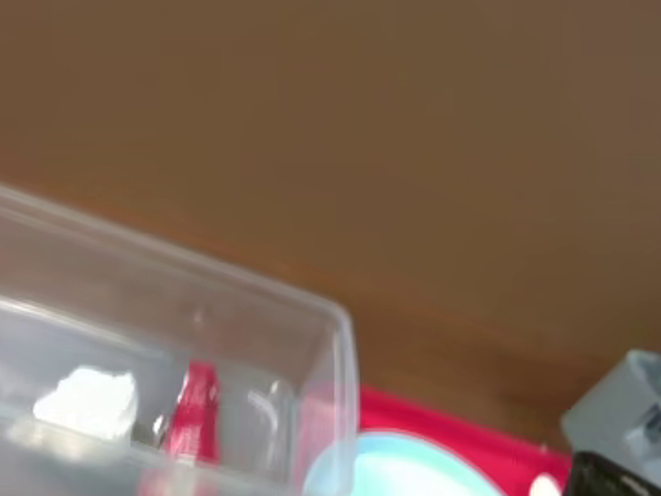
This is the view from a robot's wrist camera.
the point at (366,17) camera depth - 22 inches
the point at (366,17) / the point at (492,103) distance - 6 inches
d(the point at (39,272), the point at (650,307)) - 27 inches
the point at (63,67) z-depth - 22 inches
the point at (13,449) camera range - 12 inches
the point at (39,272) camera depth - 17 inches
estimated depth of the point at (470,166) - 25 inches
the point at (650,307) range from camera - 29 inches
